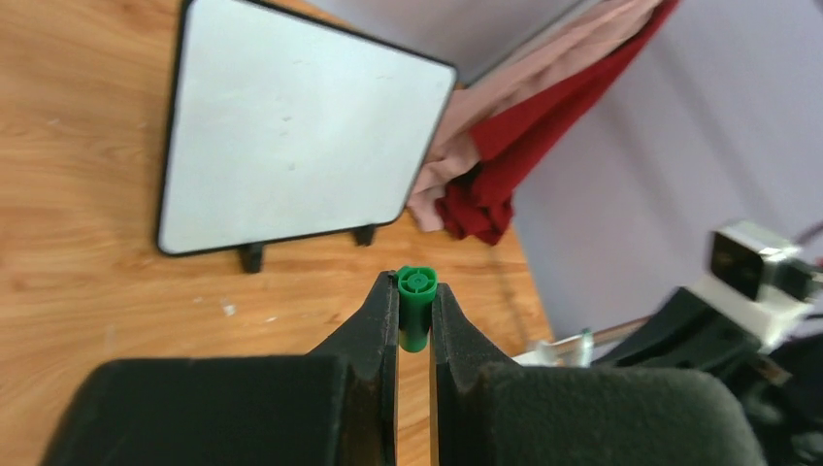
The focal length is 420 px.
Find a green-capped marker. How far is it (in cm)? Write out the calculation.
Pixel: (415, 277)
Opposite edges: (417, 267), (417, 351)
Span in the image = 351 - 267 = 84 px
True span: about 2.6 cm
Depth = focal length * true span / span in the image = 420 * 2.6 / 84 = 13.0 cm
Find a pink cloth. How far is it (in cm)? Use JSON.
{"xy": [587, 39], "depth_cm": 49.5}
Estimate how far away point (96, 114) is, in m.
0.361
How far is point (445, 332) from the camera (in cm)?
9.4
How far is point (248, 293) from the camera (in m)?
0.400
